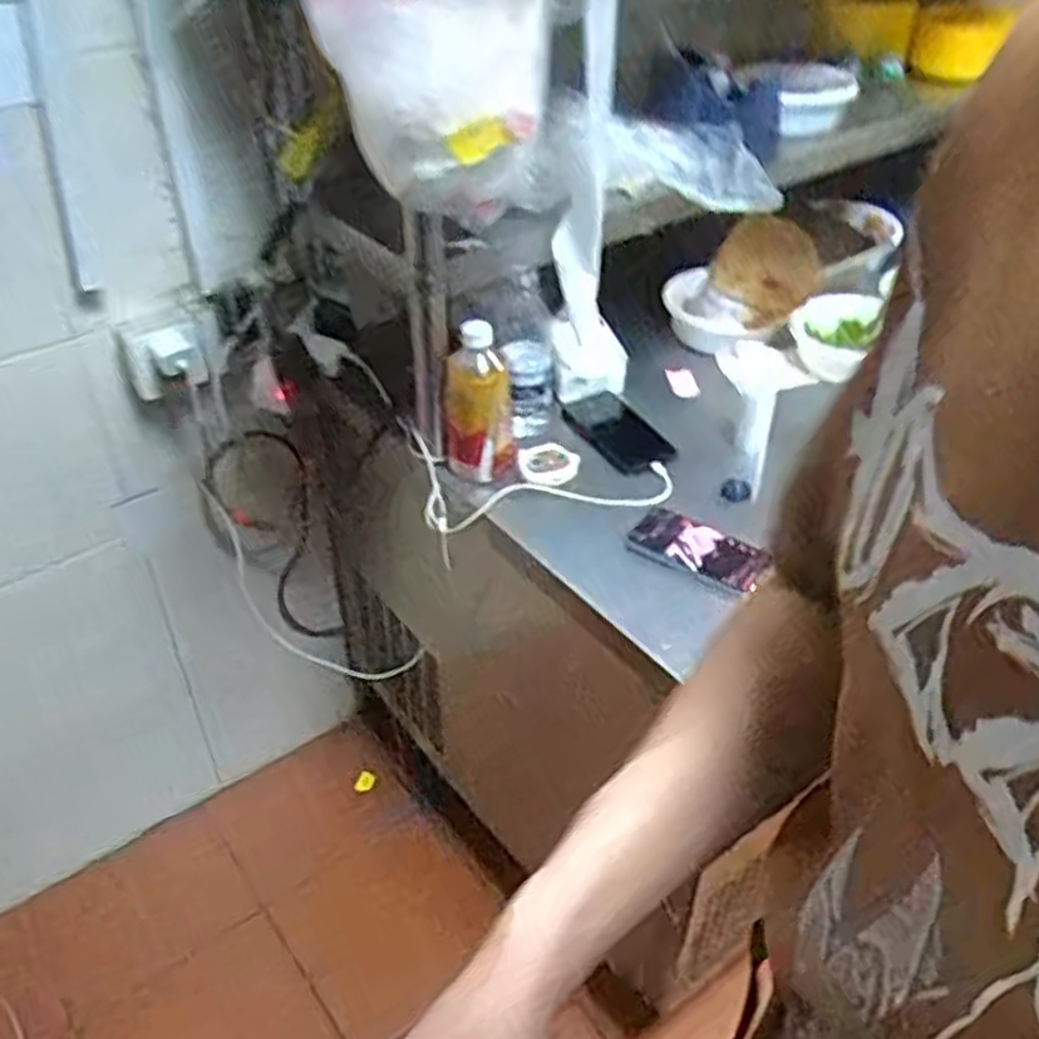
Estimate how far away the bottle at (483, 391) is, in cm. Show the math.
Opposite edges: (474, 318), (483, 483)
Physical span across the line of sight ≈ 17.8 cm
Span in the image = √((483 − 474)² + (483 − 318)²) = 165 px
Focal length ≈ 960 px
Depth = focal length × physical span / span in the image = 960 × 17.8 / 165 = 103.6 cm
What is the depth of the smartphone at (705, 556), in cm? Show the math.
Opposite edges: (635, 523), (758, 577)
Physical span across the line of sight ≈ 13.7 cm
Span in the image = √((758 − 635)² + (577 − 523)²) = 134 px
Depth = focal length × physical span / span in the image = 960 × 13.7 / 134 = 98.1 cm
